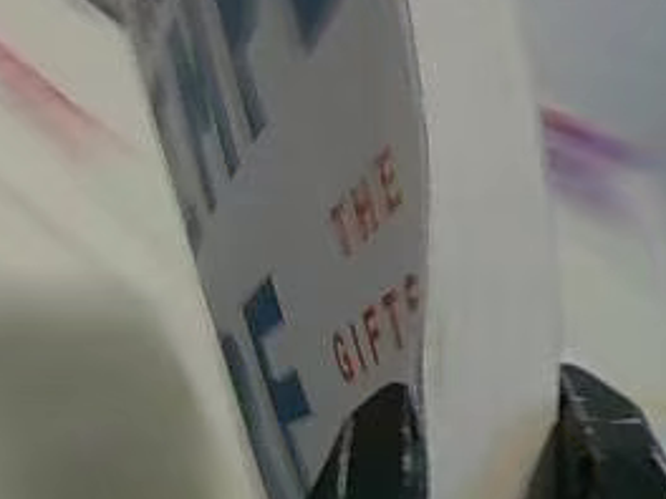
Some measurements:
In this picture, how far from the camera is point (470, 464)?
A: 88 millimetres B: 129 millimetres
A
Find the distance between point (500, 107) and the camera.
A: 49 millimetres B: 103 millimetres C: 11 millimetres D: 23 millimetres
B
I want to know how far point (551, 485) is from the camera.
A: 158 millimetres B: 28 millimetres C: 89 millimetres D: 50 millimetres
C
Given point (293, 407) and point (578, 459), return the one closer to the camera.
A: point (578, 459) B: point (293, 407)
A
Tell me the distance between the camera and point (152, 16).
A: 210 millimetres B: 120 millimetres
A
